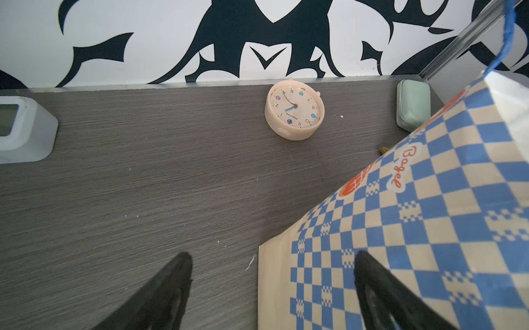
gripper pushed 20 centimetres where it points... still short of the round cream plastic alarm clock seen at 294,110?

yes

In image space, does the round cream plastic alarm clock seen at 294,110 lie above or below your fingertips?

In the 2D image, the round cream plastic alarm clock seen at 294,110 is above the fingertips.

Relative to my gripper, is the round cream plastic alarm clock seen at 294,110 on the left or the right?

Right for the round cream plastic alarm clock seen at 294,110.

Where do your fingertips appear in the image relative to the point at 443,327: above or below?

In the image, the fingertips are above the point at 443,327.

